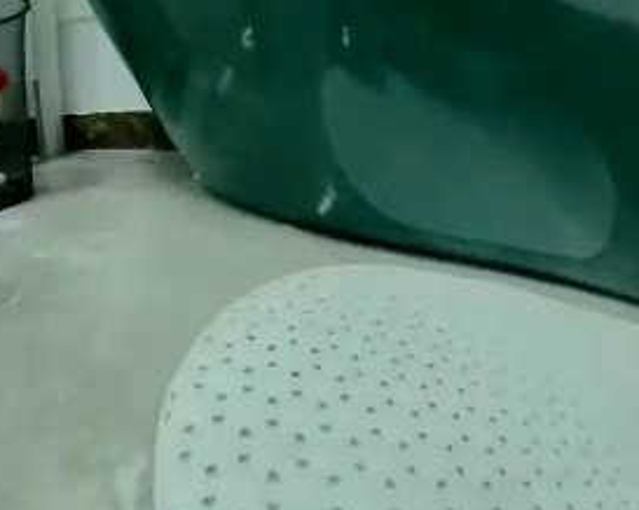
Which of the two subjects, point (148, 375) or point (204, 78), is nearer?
point (148, 375)

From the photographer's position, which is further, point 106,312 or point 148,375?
point 106,312

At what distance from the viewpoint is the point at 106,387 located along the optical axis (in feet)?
0.473

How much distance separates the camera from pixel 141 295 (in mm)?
229

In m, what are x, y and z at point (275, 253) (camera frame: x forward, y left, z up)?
(0.328, 0.040, 0.002)

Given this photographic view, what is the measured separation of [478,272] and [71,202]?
50.2 centimetres

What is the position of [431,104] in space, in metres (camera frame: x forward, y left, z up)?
(0.310, -0.095, 0.129)

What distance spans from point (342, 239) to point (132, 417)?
0.291 meters

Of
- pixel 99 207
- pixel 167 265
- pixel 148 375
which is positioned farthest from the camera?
pixel 99 207

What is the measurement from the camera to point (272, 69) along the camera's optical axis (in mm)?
309

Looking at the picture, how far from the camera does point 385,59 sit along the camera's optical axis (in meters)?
0.291

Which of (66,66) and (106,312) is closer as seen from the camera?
(106,312)

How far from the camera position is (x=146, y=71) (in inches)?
13.67

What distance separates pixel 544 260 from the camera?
0.427m

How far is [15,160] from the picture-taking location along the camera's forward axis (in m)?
0.399

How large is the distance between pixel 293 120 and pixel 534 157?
0.764ft

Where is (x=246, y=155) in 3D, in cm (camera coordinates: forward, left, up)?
(36.7, 7.0, 10.3)

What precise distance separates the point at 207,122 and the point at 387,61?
0.179m

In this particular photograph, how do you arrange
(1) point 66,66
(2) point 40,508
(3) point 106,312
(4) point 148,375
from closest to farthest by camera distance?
(2) point 40,508, (4) point 148,375, (3) point 106,312, (1) point 66,66

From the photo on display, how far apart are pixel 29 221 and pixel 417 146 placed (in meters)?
0.412

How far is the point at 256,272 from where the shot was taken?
0.287 metres

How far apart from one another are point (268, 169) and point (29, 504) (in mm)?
340

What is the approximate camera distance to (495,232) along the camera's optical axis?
0.395m
